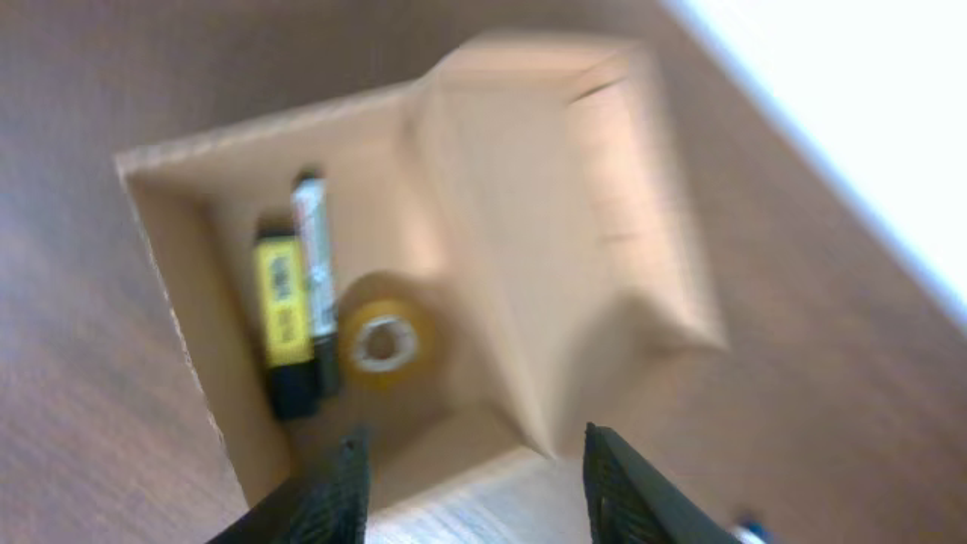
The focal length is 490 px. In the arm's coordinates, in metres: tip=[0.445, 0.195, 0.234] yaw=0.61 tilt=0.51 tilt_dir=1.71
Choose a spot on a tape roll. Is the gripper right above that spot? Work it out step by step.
Tape roll: at (387, 334)
Where the gripper would land: (394, 329)
Offset right in the picture ≈ -0.004 m
Offset up in the picture ≈ -0.004 m
Picture right, in the arm's axes = (cos(yaw), sin(yaw)) = (cos(0.61), sin(0.61)) = (0.820, 0.573)
Picture up, in the arm's axes = (-sin(yaw), cos(yaw)) = (-0.573, 0.820)
Move = offset right × picture right + offset up × picture up = -0.004 × (0.820, 0.573) + (-0.004) × (-0.573, 0.820) = (-0.001, -0.006) m
New position = tip + move = (0.445, 0.195) + (-0.001, -0.006) = (0.444, 0.189) m
Length of the move = √((-0.001)² + (-0.006)²) = 0.006 m
Lined up (within 0.02 m)? 0.006 < 0.02, so yes
